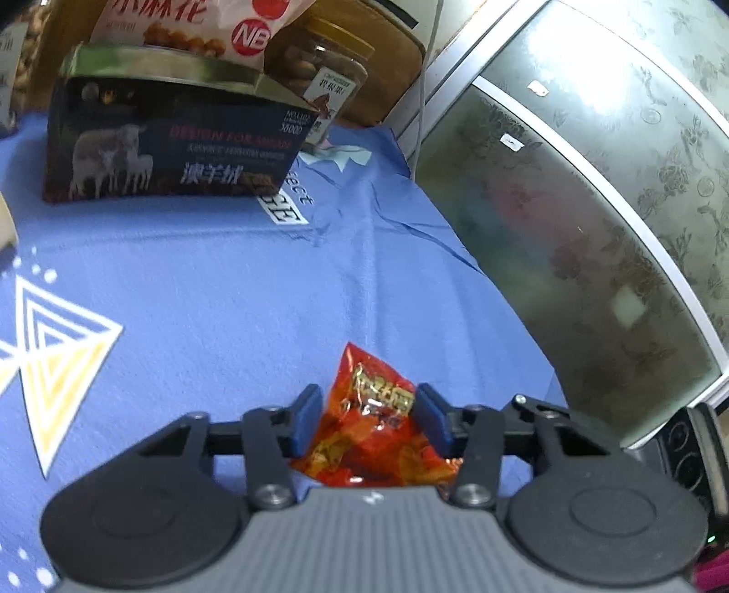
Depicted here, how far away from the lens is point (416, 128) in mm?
576

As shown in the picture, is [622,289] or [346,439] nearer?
[346,439]

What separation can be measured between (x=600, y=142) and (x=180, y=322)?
0.599 metres

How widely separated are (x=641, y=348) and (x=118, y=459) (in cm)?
62.6

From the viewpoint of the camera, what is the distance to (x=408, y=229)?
0.402m

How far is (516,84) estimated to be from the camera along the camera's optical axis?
45.7cm

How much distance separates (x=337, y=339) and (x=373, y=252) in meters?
0.099

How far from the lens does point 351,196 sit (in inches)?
13.35

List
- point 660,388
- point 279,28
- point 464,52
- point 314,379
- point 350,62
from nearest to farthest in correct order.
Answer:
point 314,379
point 279,28
point 350,62
point 660,388
point 464,52

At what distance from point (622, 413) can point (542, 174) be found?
0.436 meters

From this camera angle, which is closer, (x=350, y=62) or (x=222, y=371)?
(x=222, y=371)

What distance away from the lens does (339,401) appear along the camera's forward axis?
0.148m

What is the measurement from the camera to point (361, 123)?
55.3cm

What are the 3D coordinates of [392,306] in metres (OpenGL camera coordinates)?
(0.016, 0.006, -0.267)

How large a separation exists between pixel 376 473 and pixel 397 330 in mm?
132

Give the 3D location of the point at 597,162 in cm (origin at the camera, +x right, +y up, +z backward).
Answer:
(36.0, 24.2, -41.8)

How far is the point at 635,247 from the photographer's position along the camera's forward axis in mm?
410

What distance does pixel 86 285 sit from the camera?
0.122 m

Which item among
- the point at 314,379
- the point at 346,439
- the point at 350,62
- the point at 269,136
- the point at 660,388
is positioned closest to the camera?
the point at 346,439

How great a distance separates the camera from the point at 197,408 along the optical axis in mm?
128

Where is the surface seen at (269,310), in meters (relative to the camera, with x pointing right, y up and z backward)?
(-0.060, 0.002, -0.191)

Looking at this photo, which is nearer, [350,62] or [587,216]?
[350,62]

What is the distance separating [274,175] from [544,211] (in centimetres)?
43.7
